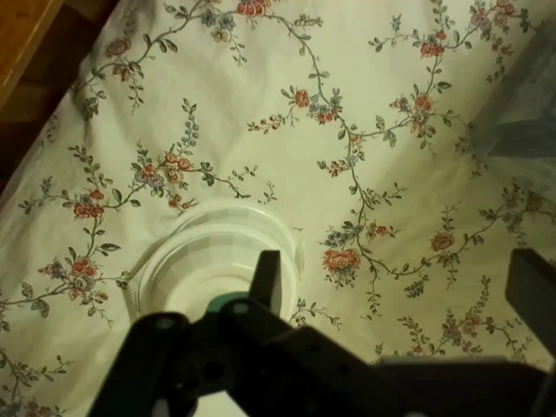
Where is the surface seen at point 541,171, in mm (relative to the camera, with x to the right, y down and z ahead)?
(236, -34, 361)

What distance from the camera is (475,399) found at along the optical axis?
8.1 cm

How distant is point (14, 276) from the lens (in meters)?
0.382

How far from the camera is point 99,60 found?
362mm

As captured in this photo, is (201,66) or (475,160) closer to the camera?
(201,66)

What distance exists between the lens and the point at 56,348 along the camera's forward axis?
0.389m

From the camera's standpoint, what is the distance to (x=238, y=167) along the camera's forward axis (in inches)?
15.30

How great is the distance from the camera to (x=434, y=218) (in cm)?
43.1

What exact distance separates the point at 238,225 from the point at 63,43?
19.8 centimetres

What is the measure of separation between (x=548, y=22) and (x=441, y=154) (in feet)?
0.548

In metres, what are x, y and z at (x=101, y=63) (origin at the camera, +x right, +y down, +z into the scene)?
(-0.143, -0.118, 0.362)

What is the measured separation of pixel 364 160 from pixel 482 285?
20.4 cm

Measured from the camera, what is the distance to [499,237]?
17.69 inches

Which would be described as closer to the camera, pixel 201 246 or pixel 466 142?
pixel 201 246

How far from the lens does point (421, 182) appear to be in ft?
1.381

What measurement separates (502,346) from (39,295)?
48.5 cm

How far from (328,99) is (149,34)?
15.8 centimetres

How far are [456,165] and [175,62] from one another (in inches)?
11.18

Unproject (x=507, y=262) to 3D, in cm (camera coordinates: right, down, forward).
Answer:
(25.9, 6.1, 45.8)

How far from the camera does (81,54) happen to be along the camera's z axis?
0.366 metres
